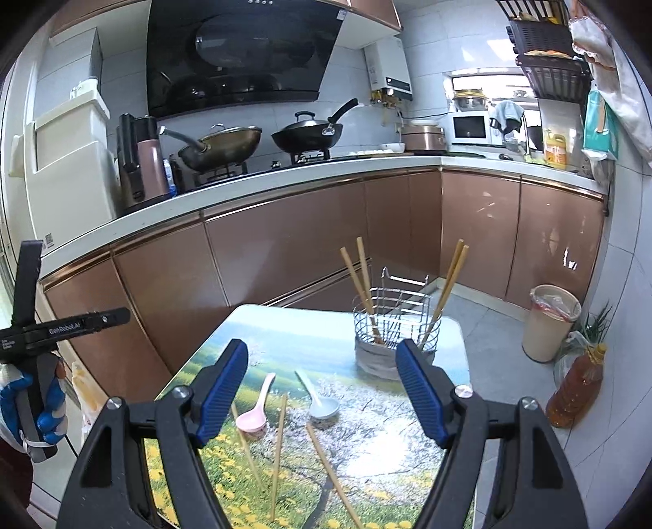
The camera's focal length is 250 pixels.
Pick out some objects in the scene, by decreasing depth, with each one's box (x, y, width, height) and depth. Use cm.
- white microwave: [447, 111, 56, 35]; 126.7 cm
- black wok: [272, 98, 86, 57]; 88.4 cm
- black wok: [159, 126, 103, 46]; 70.4 cm
- pink spoon: [236, 373, 39, 60]; 34.2 cm
- wooden chopstick: [419, 245, 50, 104]; 33.1 cm

